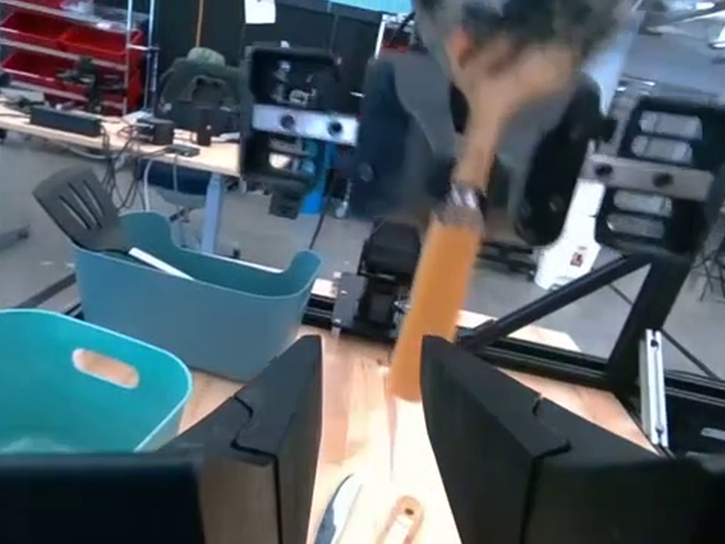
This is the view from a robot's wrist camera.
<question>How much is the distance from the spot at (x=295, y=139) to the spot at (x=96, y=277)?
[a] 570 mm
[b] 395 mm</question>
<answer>[b] 395 mm</answer>
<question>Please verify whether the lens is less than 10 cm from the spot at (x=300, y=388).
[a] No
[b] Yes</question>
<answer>[b] Yes</answer>
